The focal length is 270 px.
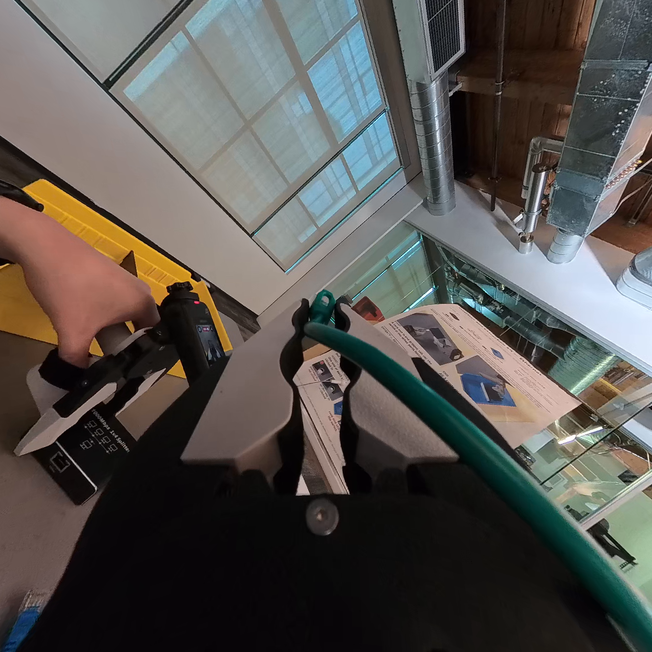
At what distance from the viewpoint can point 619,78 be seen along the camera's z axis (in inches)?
51.93

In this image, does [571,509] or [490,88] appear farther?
[571,509]

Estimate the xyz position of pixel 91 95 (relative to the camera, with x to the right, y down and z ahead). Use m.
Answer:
(-1.603, -1.577, 1.870)

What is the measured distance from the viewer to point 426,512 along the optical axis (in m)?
0.05

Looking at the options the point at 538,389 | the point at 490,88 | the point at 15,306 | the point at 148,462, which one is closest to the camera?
the point at 148,462

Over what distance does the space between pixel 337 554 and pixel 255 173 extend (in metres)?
3.21

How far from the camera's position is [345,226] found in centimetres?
363.0

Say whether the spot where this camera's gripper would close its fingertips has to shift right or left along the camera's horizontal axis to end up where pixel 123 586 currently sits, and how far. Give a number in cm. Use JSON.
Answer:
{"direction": "left", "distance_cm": 3.0}

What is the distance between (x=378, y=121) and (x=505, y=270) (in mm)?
2117

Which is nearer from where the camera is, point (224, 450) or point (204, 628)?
point (204, 628)

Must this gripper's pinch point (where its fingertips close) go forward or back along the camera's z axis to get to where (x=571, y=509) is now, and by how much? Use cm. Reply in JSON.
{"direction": "forward", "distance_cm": 369.3}

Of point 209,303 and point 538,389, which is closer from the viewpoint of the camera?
point 538,389

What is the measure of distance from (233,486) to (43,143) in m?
2.96

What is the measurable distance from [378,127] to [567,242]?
2242 millimetres

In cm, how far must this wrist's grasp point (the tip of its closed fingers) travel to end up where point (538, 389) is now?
47.9

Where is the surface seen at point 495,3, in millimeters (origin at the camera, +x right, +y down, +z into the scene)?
(1308, -2493, 2113)

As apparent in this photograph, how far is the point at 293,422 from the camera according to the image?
0.243 feet

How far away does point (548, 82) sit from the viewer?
193.9 centimetres

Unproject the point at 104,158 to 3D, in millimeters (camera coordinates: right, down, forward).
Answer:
(-1695, -1285, 2092)

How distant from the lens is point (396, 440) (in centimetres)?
6.8

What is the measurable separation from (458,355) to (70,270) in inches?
20.41

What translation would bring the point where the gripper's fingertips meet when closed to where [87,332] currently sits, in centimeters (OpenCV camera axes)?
(-20.0, 1.7, 7.8)

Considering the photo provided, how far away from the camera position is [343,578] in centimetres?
4.3

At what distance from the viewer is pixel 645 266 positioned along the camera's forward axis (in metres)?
1.93

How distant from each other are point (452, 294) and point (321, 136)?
11.378ft

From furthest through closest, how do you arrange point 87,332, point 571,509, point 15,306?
point 571,509 > point 15,306 > point 87,332

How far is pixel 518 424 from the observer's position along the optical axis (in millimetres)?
393
